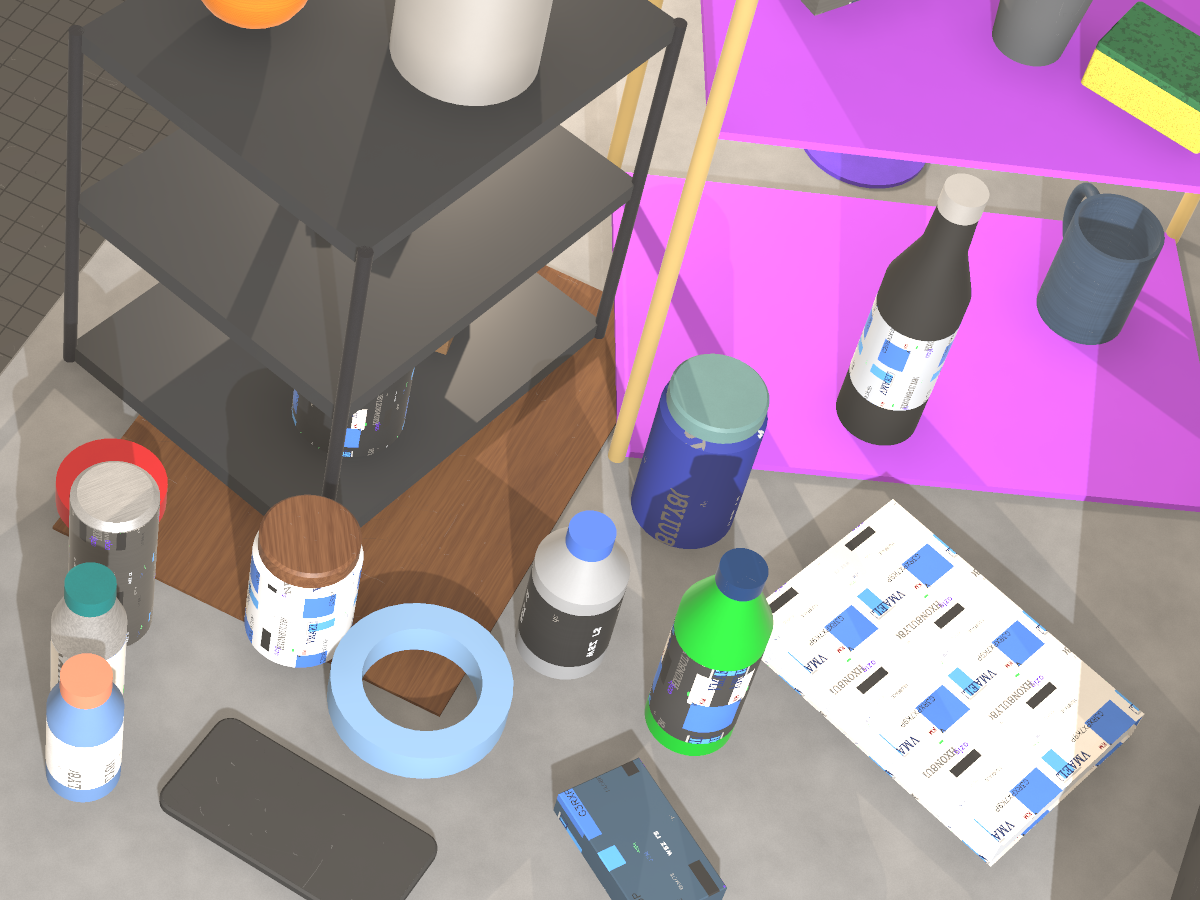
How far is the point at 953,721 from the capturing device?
1686mm

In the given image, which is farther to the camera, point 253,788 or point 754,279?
point 754,279

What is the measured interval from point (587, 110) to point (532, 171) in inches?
11.36

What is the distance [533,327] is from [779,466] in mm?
199

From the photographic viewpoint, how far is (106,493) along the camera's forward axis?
1.55m

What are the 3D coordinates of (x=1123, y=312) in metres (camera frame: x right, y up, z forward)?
(0.385, 0.101, 1.923)

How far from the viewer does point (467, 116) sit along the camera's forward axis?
1.55 m

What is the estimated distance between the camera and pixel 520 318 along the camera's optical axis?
1849 mm

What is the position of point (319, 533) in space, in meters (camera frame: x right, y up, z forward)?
(-0.171, -0.051, 1.596)

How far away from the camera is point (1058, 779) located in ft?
5.49

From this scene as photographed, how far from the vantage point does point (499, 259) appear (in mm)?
1685

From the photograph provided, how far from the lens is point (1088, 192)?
1.93m

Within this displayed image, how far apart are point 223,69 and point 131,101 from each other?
1.50 m

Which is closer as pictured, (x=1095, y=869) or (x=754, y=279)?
(x=1095, y=869)

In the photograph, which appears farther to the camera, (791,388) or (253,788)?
(791,388)

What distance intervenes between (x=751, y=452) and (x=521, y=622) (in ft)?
0.61

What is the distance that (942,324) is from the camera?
1.75 meters
